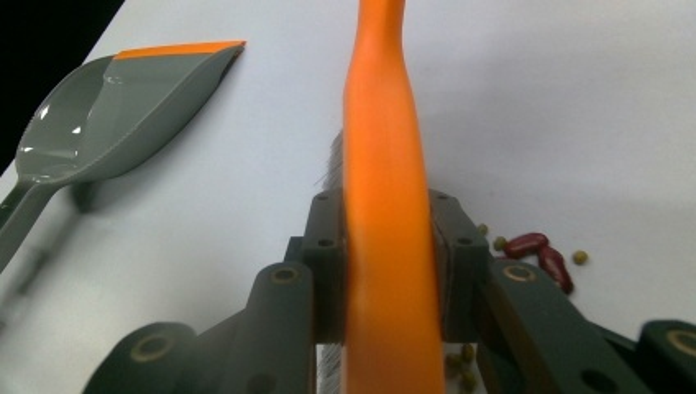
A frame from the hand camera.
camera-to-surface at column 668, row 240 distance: 10.8cm
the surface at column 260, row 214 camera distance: 18.5cm
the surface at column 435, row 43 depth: 18.2cm
